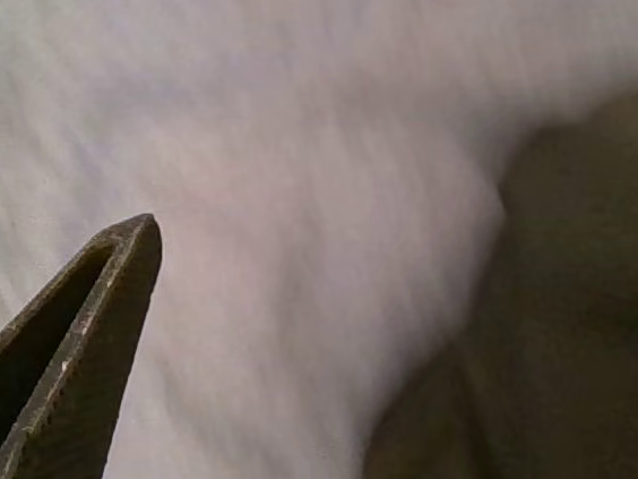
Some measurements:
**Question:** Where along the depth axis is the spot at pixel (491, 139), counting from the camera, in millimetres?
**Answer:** 188 millimetres.

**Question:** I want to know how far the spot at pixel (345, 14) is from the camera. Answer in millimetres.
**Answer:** 192 millimetres.

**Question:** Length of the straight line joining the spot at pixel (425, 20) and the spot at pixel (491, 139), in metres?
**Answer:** 0.04 metres.

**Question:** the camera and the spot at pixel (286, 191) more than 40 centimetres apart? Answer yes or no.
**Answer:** No.

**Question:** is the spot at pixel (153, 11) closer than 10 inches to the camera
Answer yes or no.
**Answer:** Yes.

